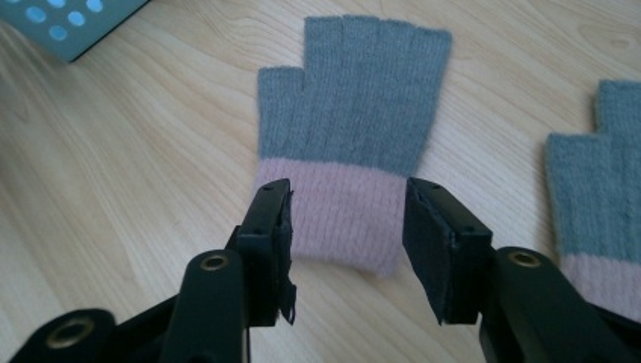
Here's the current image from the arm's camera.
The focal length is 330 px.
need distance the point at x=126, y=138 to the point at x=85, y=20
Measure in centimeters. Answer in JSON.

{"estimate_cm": 8.9}

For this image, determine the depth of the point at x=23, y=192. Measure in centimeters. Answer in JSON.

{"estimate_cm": 20.7}

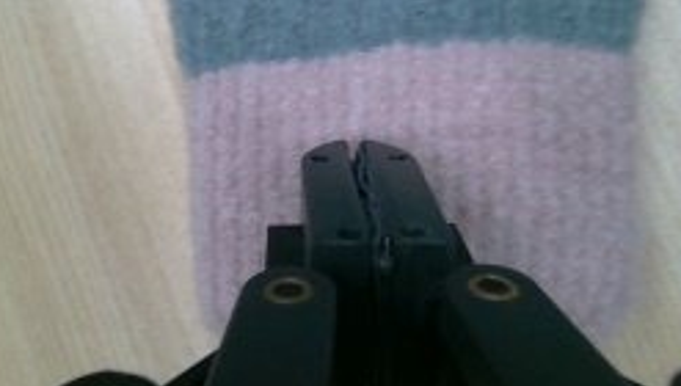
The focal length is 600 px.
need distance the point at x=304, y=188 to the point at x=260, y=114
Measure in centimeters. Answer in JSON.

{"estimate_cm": 4.5}

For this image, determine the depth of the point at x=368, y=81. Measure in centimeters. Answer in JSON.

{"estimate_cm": 12.2}

